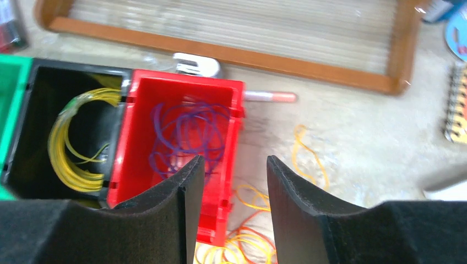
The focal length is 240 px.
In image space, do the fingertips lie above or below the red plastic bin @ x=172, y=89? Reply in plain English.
In the camera image, the fingertips are below the red plastic bin @ x=172, y=89.
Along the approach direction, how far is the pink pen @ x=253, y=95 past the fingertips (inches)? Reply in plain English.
The axial distance from the jaws to the pink pen @ x=253, y=95 is 6.2 inches.
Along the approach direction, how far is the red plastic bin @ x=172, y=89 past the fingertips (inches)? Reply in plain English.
The axial distance from the jaws to the red plastic bin @ x=172, y=89 is 5.1 inches.
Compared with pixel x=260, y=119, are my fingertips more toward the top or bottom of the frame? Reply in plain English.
The fingertips are closer to the bottom edge than pixel x=260, y=119.
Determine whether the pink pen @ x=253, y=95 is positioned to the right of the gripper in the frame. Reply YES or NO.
YES.
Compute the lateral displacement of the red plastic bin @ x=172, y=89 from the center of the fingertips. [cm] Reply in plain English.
In the left-right direction, the red plastic bin @ x=172, y=89 is displaced from the claw by 7.3 centimetres left.
